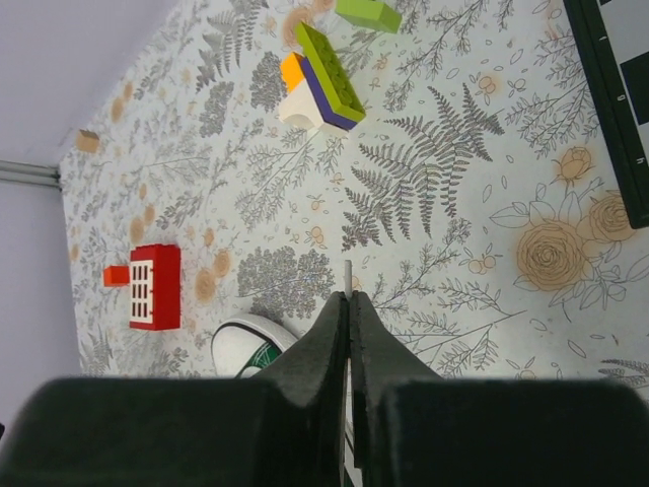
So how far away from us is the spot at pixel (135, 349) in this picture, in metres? ~0.605 m
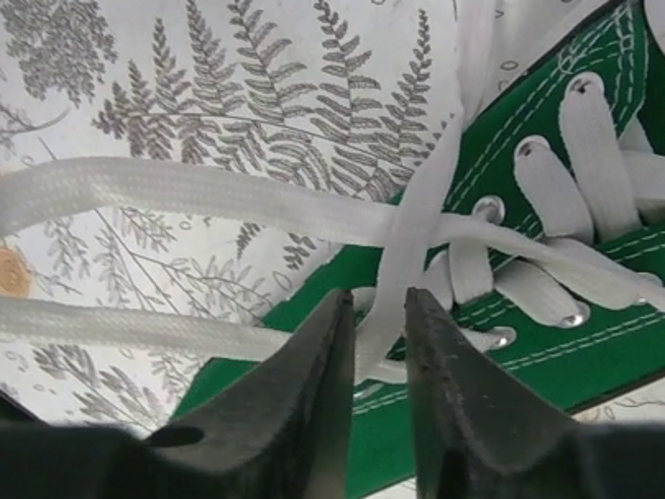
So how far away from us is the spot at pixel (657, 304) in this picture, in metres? ~0.157 m
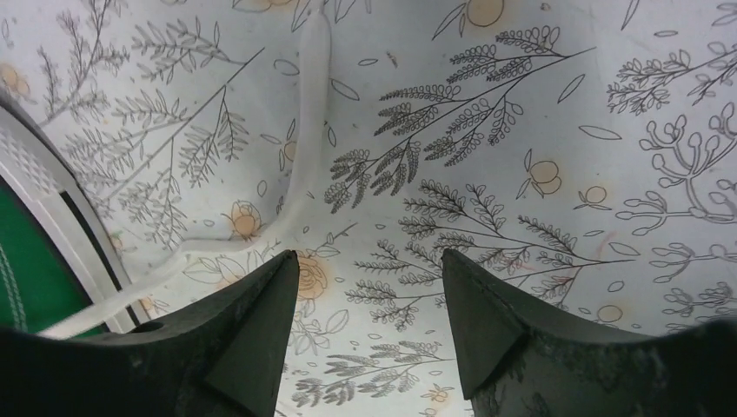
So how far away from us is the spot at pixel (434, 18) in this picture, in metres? ~0.126 m
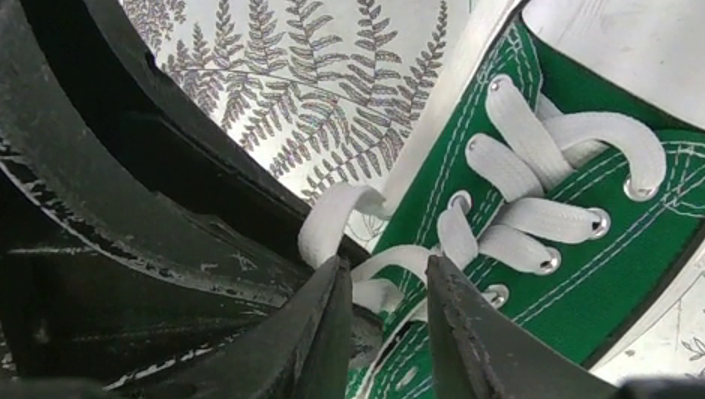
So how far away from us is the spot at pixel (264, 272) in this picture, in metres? ~0.140 m
